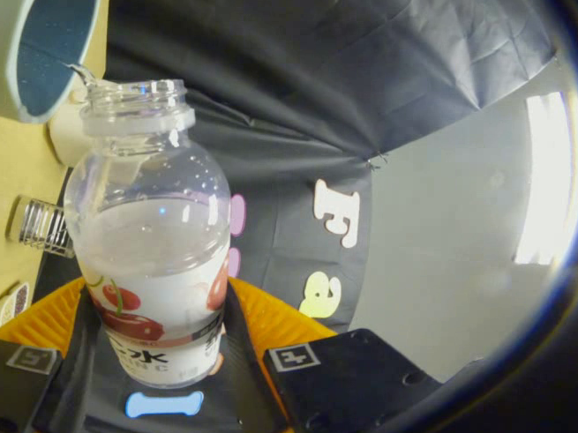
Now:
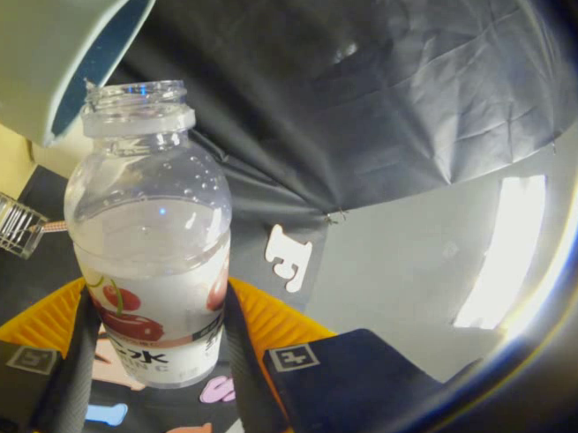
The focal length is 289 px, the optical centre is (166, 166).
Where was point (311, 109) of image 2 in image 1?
[322, 57]
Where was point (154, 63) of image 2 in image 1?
[157, 44]
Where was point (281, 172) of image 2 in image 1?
[311, 125]
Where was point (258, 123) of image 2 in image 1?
[274, 81]
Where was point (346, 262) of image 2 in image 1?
[396, 207]
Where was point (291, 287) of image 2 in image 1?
[347, 243]
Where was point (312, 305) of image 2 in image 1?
[371, 258]
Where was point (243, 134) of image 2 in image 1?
[263, 95]
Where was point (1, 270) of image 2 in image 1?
[58, 277]
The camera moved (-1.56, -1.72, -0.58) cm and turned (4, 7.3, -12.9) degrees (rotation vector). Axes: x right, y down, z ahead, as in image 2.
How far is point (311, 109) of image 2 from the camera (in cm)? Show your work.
Match in image 1: (322, 57)
Lens distortion: too large to triangulate
Estimated depth ~ 90.7 cm
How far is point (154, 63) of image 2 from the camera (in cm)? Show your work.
Match in image 1: (157, 44)
Lens distortion: too large to triangulate
Estimated depth ~ 94.5 cm
